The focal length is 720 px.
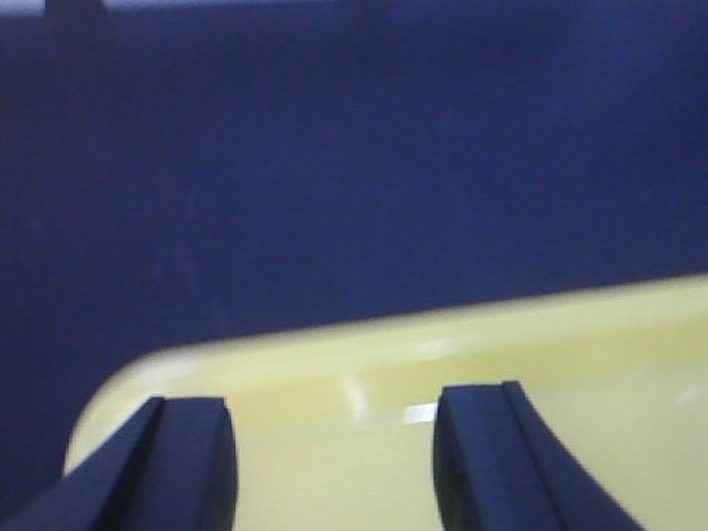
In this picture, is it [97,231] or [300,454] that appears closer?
[300,454]

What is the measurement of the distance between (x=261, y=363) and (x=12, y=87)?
0.211m

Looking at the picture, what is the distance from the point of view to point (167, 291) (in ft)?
0.995

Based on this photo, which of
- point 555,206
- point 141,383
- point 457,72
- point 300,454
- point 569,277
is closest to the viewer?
point 141,383

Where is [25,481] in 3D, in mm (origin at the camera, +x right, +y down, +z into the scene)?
(-116, 77, 254)

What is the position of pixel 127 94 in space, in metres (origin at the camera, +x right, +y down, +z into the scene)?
(-0.115, -0.087, 0.364)

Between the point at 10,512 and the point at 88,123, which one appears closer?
the point at 10,512

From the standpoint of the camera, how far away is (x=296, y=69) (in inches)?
15.30

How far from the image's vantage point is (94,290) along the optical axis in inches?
11.79

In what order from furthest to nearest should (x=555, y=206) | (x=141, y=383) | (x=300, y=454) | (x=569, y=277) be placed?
(x=555, y=206)
(x=569, y=277)
(x=300, y=454)
(x=141, y=383)

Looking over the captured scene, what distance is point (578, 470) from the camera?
9.1 centimetres

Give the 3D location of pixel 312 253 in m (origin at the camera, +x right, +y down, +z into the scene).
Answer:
(-0.019, -0.005, 0.323)

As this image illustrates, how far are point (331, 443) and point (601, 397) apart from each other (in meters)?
0.114

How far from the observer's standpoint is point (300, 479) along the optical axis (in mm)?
267

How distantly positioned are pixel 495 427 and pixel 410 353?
166 mm

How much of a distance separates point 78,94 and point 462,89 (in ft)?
0.665

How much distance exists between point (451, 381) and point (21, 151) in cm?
22.5

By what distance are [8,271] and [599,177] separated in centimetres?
28.4

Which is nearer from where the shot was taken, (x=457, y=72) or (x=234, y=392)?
(x=234, y=392)

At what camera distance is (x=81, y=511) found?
79 millimetres

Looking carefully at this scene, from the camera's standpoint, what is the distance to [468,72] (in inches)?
15.95

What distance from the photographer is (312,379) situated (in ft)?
0.860

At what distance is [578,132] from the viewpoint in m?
0.390
